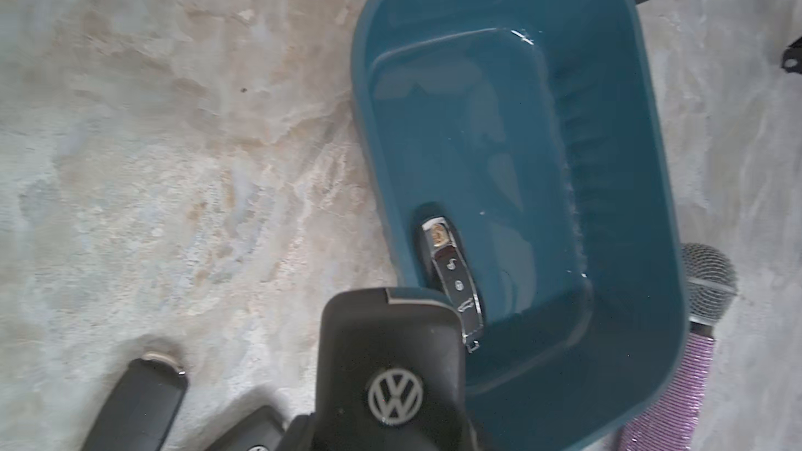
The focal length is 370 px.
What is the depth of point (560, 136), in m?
0.256
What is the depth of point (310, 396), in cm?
22.0
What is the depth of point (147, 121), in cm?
19.0
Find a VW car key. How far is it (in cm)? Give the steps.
Position in the image: (135, 419)
Endpoints: (99, 412), (162, 443)
Span in the image = √((162 − 99)² + (443 − 412)²) = 70 px
Physical span ≈ 3.3 cm
Depth = focal length × physical span ÷ span in the image = 370 × 3.3 ÷ 70 = 17.4 cm
